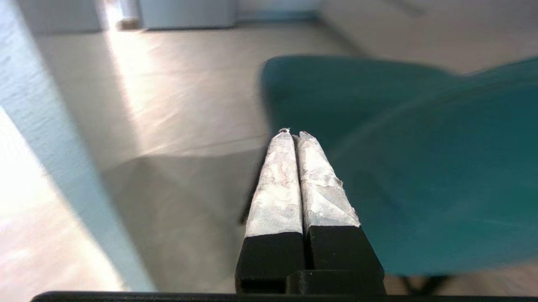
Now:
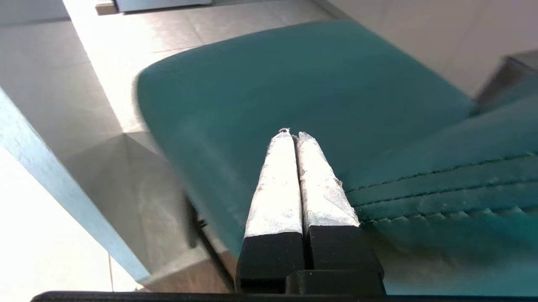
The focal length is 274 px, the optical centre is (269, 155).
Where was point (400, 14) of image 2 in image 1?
[451, 51]
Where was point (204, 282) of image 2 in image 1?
out of view
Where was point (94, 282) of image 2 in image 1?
out of view
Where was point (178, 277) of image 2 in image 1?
out of view
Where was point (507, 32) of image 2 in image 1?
out of view
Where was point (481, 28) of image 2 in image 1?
out of view
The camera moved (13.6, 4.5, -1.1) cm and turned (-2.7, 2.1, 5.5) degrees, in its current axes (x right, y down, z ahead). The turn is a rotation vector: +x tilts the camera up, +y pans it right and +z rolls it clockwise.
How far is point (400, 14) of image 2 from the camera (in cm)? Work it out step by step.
In image 1: (451, 51)
Lens distortion: small
With the camera's turn undone = (451, 51) rotated by (2.7, -2.1, -5.5) degrees = (429, 22)
Parallax in x = 429 − 400 = 29 px
Pixels from centre = 429 − 269 = 160 px
Depth = (focal length × move right − pixels from centre × move ahead) / parallax = (274 × 13.6 − 160 × (-1.1)) / 29 = (3726.4 − (-176)) / 29 = 3902.4 / 29 = 134.6 cm
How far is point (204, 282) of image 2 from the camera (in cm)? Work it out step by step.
In image 1: out of view, so can't triangulate
Depth by eye ≈ 77.2 cm
